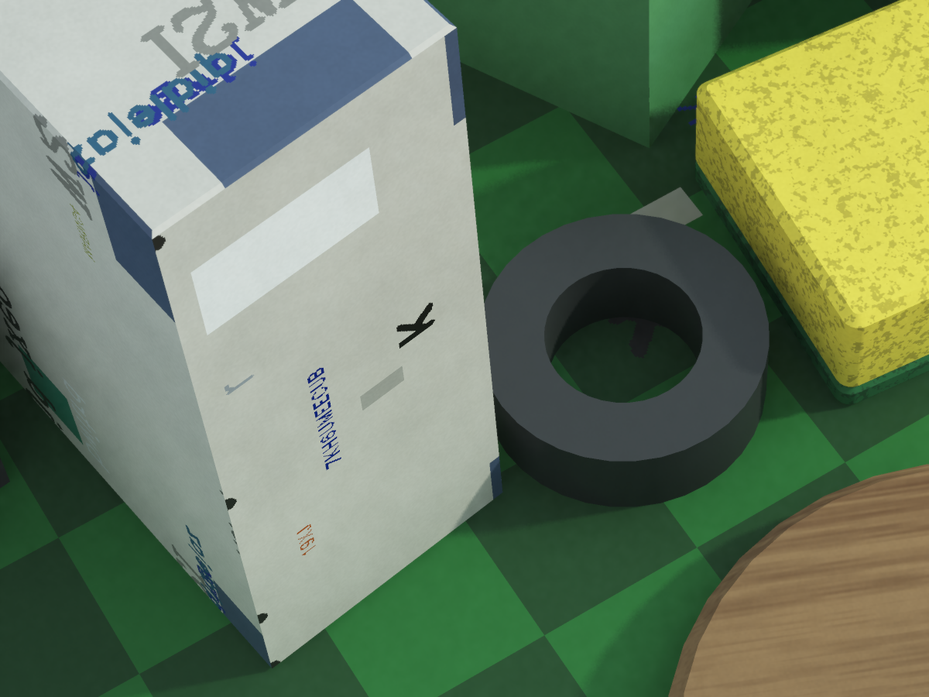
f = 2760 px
Weighing point (333, 264) against point (800, 623) for camera distance, the nearer is point (333, 264).
Of point (130, 310) and point (772, 203), the one with the larger depth is point (772, 203).
The image puts point (132, 323) at a depth of 45.8 centimetres.
In this image, the depth of point (84, 243) is roughly 45.2 centimetres.
The distance between the lens and point (917, 683) is 51.9 centimetres.
Between point (84, 243) and point (132, 323), the distance is 1.6 centimetres.
